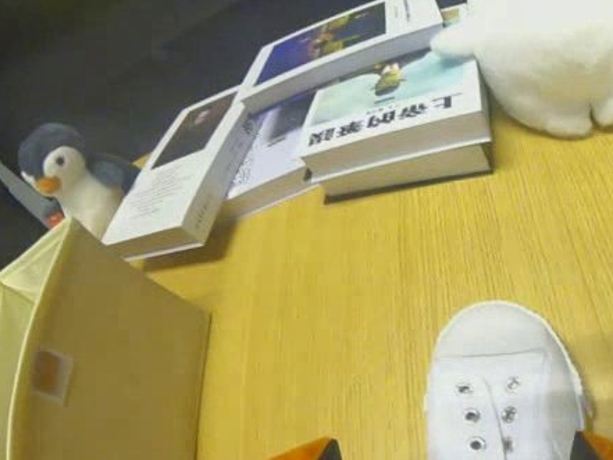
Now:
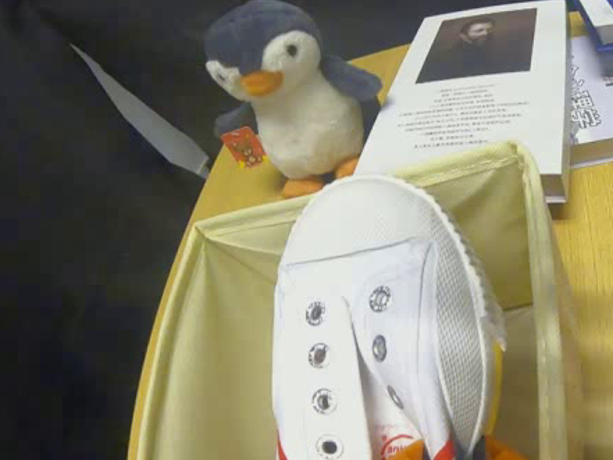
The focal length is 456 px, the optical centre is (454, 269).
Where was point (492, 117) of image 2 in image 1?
[170, 190]
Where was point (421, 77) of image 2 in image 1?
[156, 163]
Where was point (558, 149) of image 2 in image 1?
[185, 210]
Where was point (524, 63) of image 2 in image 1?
[206, 142]
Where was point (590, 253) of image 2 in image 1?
[226, 284]
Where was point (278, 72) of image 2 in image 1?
[55, 177]
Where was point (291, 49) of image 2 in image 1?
[59, 160]
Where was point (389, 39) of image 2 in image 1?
hidden
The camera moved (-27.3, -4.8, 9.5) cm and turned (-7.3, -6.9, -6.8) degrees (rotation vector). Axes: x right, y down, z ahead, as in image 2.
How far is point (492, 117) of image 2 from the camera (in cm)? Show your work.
In image 1: (170, 190)
Lens distortion: too large to triangulate
Depth ~ 34.5 cm
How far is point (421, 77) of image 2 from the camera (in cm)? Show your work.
In image 1: (156, 163)
Lens distortion: too large to triangulate
Depth ~ 40.8 cm
